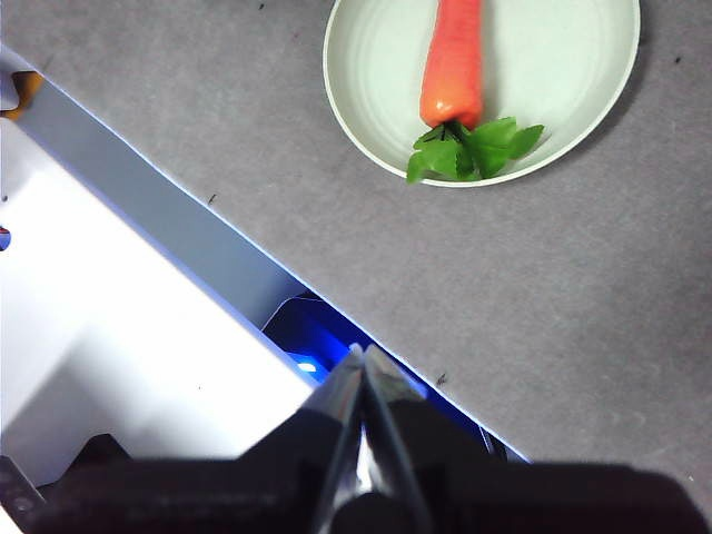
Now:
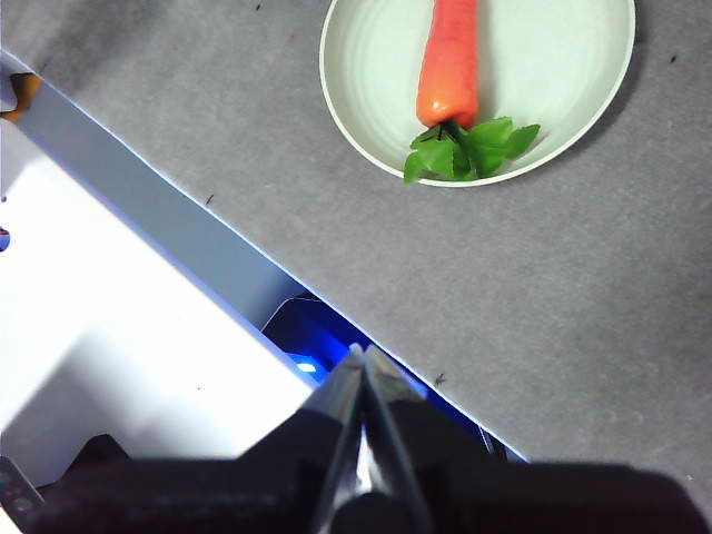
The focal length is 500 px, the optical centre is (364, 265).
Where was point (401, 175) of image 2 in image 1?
[403, 175]
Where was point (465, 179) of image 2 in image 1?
[468, 180]
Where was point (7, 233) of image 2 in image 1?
[7, 232]
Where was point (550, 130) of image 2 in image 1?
[553, 131]
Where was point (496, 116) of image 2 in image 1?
[500, 116]
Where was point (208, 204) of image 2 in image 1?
[210, 203]
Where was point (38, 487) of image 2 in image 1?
[38, 487]
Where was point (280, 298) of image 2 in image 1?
[281, 298]
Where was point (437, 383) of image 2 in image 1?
[439, 383]
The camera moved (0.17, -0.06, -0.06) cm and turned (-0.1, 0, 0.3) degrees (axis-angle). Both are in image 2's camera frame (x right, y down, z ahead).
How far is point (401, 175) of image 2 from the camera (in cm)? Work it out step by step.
Same point in image 1: (403, 175)
Lens distortion: small
Without the rotation = (403, 175) rotated by (0.1, 0, -0.3) degrees = (403, 174)
Parallax in x = 403 - 401 = 2 px, too small to triangulate
Depth ≈ 33.1 cm
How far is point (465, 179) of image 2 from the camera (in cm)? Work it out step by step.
Same point in image 1: (468, 180)
Lens distortion: small
Without the rotation = (468, 180) rotated by (0.1, 0, -0.3) degrees = (468, 179)
Parallax in x = 468 - 465 = 3 px, too small to triangulate
Depth ≈ 32.0 cm
